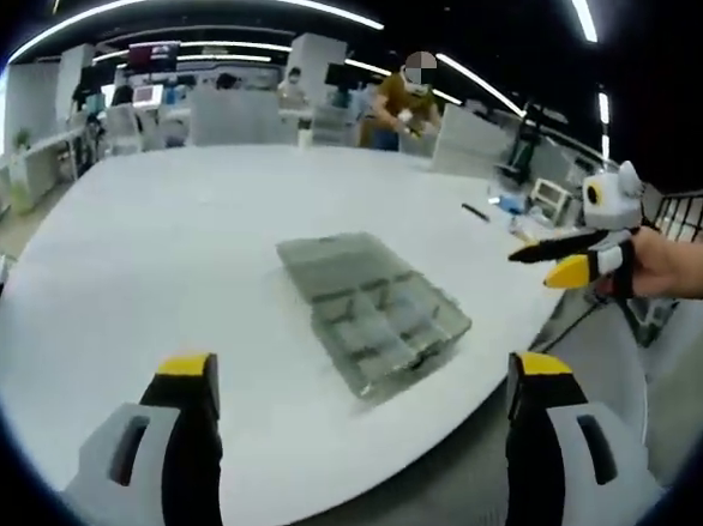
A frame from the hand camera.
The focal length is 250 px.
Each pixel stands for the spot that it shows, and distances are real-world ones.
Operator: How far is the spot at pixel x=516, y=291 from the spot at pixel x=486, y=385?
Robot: About 0.268 m
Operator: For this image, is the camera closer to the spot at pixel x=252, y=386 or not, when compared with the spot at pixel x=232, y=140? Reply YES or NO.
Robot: YES
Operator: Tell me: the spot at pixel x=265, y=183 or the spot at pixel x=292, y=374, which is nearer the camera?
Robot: The spot at pixel x=292, y=374
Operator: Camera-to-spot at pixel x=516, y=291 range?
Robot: About 0.445 m
